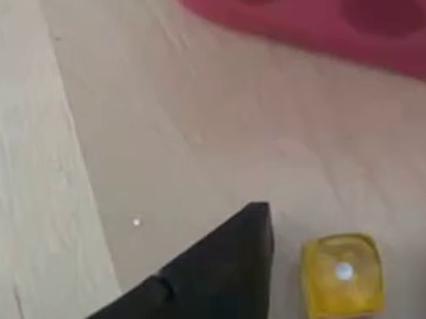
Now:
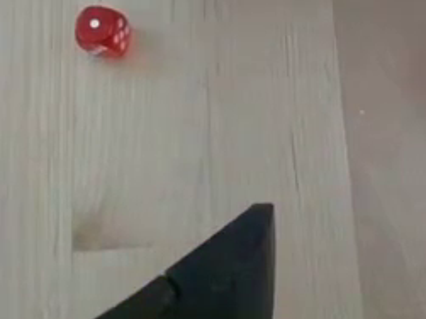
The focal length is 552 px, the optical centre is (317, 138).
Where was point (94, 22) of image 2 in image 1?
out of view
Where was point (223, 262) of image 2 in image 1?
on the gripper
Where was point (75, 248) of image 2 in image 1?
out of view
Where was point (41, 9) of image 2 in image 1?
out of view
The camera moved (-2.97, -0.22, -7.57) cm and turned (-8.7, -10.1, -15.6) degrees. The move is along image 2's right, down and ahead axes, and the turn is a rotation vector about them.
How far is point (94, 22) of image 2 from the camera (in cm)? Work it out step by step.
Match in image 1: out of view, so can't triangulate
Depth by eye ≈ 18.9 cm
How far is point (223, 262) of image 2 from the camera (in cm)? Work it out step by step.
Match in image 1: it moves with the camera, so can't triangulate
Depth by eye ≈ 7.9 cm
